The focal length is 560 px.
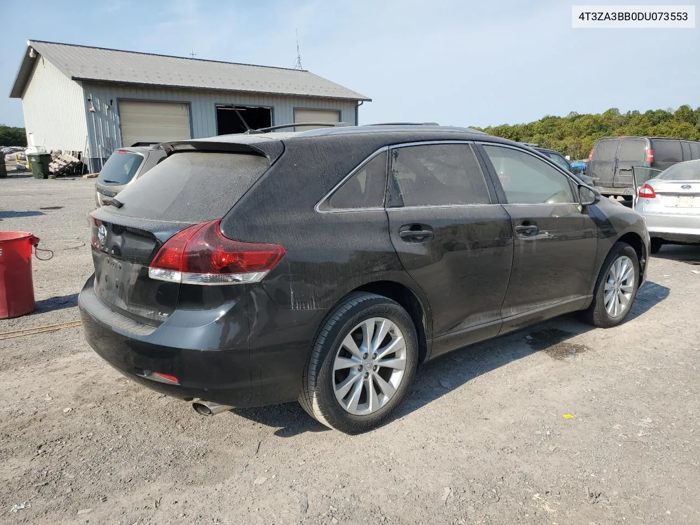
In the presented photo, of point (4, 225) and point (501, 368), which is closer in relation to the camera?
point (501, 368)

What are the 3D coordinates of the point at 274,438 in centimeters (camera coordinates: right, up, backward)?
(-44, -104, -329)

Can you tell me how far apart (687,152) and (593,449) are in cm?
1451

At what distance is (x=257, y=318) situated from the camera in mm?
2807

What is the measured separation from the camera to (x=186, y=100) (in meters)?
24.9

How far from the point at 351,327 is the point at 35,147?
34.4 meters

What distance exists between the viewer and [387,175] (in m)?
3.48

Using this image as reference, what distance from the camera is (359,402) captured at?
3.34 metres

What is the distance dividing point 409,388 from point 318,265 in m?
1.16

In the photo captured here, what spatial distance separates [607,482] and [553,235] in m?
2.00

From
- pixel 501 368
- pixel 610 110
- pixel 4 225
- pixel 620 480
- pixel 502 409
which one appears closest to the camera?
pixel 620 480

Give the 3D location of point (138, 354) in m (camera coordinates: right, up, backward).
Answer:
(-1.10, -0.48, -2.91)

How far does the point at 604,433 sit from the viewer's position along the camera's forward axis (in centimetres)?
332

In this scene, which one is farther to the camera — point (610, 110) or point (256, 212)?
point (610, 110)

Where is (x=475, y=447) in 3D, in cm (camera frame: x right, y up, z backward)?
(71, -105, -318)

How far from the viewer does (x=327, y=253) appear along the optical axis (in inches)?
119

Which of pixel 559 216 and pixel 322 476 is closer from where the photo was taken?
pixel 322 476

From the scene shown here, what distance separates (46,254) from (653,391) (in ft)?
26.5

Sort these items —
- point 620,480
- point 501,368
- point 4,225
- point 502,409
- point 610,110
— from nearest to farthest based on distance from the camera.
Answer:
point 620,480
point 502,409
point 501,368
point 4,225
point 610,110

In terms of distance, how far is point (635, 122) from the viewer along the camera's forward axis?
28.9m

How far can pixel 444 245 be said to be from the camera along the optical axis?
11.7 ft

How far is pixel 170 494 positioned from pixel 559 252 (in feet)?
10.6

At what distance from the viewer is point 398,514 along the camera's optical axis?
262cm
